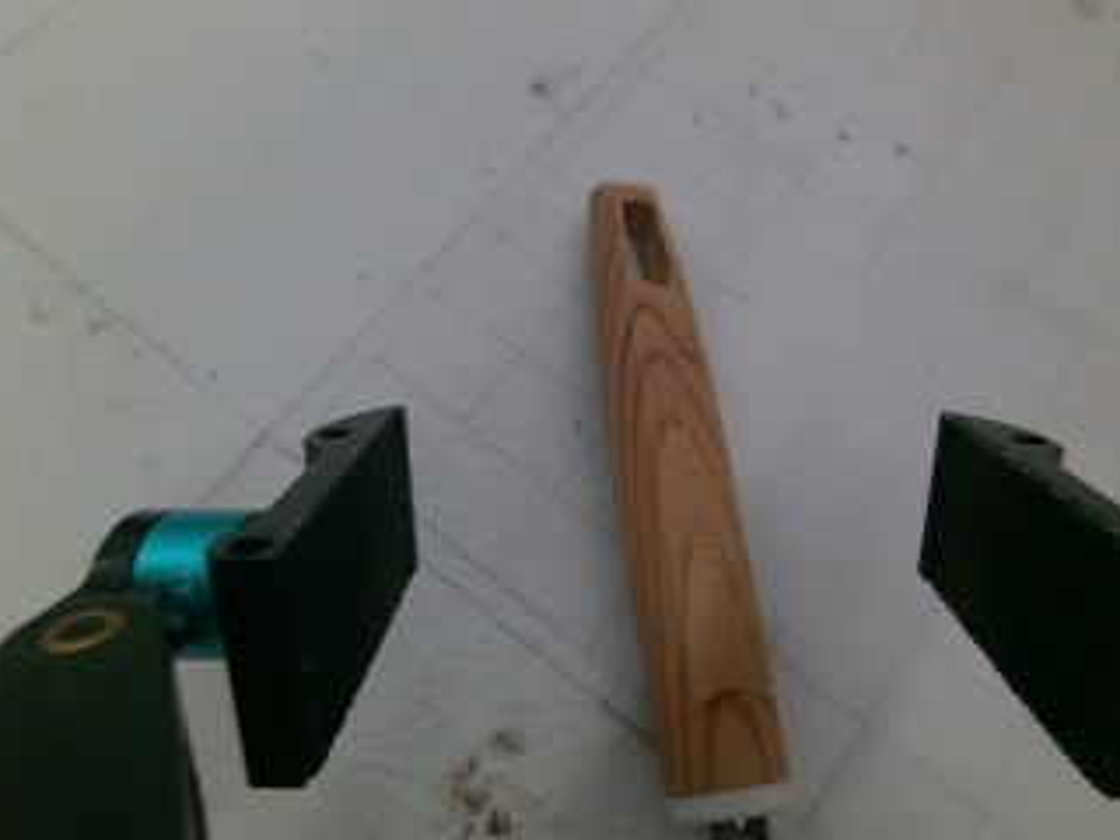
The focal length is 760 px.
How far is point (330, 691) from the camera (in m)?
0.08
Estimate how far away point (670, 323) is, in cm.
14.7
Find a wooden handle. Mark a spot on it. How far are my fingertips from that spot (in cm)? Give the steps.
Where the fingertips would meet: pixel (660, 470), depth ≈ 11.4 cm
Wooden handle: pixel (705, 649), depth ≈ 12.0 cm
Forward = object depth - fingertip depth = 12.0 - 11.4 = 0.6 cm
Right of the fingertips ≈ 0.8 cm
Down from the fingertips ≈ 2.9 cm
Total distance = √(forward² + right² + down²) = √(0.6² + 0.8² + 2.9²) = 3.1 cm
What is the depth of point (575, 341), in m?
0.16
